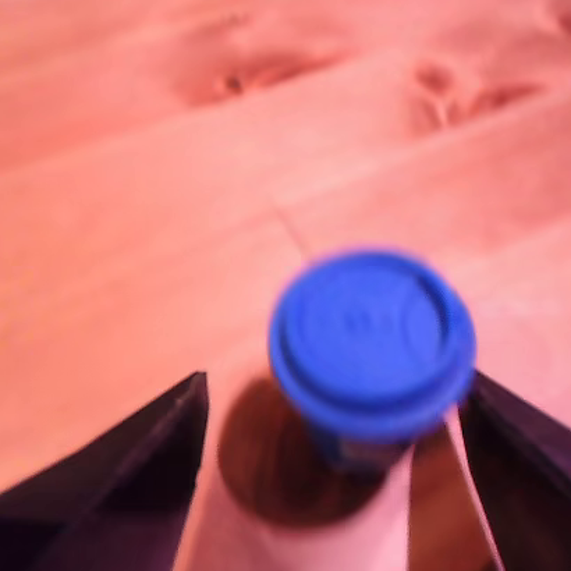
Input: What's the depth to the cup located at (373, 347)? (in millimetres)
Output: Approximately 106 millimetres.
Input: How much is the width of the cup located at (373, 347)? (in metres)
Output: Something like 0.03 metres.
